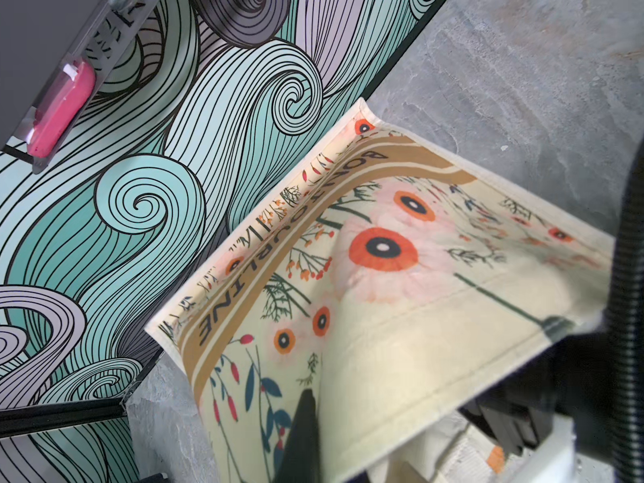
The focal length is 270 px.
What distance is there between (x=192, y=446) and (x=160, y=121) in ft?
1.63

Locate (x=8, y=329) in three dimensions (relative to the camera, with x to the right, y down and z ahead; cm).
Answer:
(-47.0, 12.3, 39.4)

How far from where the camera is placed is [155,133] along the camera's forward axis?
375mm

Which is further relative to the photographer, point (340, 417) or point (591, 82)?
point (591, 82)

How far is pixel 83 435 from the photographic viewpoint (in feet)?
1.67

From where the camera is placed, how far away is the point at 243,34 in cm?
37.5

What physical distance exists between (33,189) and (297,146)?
384 mm

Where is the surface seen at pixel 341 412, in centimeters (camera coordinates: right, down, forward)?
(0.5, 4.5, 7.6)

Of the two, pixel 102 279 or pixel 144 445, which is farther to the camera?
pixel 144 445

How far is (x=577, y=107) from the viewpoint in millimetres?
347

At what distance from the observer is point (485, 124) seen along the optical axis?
0.39m

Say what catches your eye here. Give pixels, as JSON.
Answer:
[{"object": "cloth", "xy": [375, 292]}]

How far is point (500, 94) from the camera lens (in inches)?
15.62

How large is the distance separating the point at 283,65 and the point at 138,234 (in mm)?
345

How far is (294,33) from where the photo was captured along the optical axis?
1.359 ft

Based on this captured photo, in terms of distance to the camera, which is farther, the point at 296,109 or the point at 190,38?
the point at 296,109

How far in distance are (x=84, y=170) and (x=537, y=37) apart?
0.65 metres

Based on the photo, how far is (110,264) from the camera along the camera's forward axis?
435 mm
